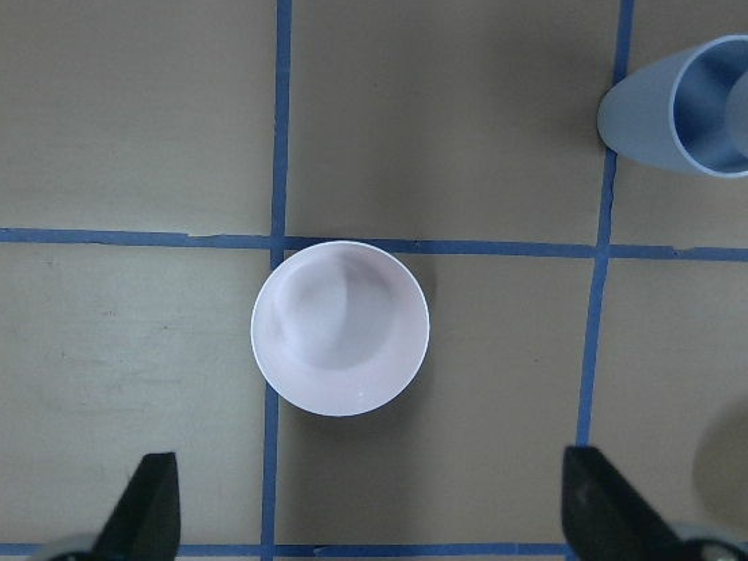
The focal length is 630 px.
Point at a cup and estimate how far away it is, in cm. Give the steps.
Position in the image: (653, 125)
Opposite edges: (672, 55), (672, 170)
Apparent span = 170 - 55 = 115 px
Real span: about 6.8 cm
Distance from the camera = focal length * real span / apparent span = 630 * 6.8 / 115 = 37.3 cm
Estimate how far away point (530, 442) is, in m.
0.485
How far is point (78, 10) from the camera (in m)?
0.426
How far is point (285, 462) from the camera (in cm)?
47.6
